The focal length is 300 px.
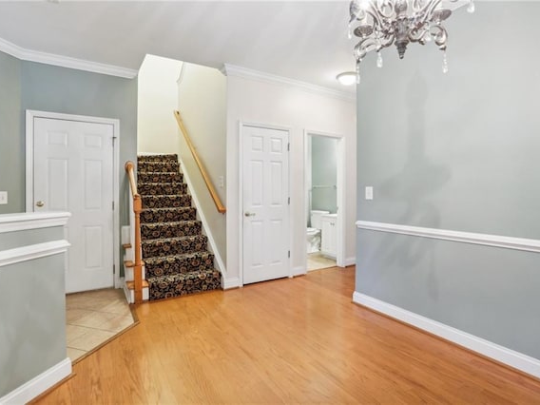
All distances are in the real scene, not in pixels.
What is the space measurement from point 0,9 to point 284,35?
240 centimetres

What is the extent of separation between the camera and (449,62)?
7.88 feet

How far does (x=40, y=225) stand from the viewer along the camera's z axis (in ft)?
5.72

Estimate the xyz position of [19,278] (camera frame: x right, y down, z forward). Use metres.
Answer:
(-1.43, 0.43, 1.64)

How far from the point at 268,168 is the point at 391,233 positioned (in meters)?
1.75

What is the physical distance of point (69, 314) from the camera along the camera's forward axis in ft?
9.26

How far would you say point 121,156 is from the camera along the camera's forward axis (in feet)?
12.0

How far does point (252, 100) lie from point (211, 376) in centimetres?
308

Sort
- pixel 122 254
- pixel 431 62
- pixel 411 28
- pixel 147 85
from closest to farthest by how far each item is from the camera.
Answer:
pixel 411 28
pixel 431 62
pixel 122 254
pixel 147 85

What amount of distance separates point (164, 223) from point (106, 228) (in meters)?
0.72

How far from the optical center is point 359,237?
3.20 meters

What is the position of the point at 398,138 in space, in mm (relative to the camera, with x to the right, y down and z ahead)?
(1190, -596, 2800)

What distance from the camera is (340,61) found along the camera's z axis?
136 inches

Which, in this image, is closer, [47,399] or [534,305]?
[47,399]

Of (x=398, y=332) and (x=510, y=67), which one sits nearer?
(x=510, y=67)

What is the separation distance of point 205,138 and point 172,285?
2169 millimetres

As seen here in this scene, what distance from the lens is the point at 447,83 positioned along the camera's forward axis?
2.42m

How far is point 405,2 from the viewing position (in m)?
1.55

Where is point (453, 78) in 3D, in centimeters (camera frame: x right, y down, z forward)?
(143, -97, 237)

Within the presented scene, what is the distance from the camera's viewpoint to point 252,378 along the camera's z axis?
192 cm

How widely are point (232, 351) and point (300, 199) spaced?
241 centimetres

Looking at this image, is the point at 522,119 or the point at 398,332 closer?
the point at 522,119

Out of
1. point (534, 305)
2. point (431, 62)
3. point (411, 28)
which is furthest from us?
point (431, 62)
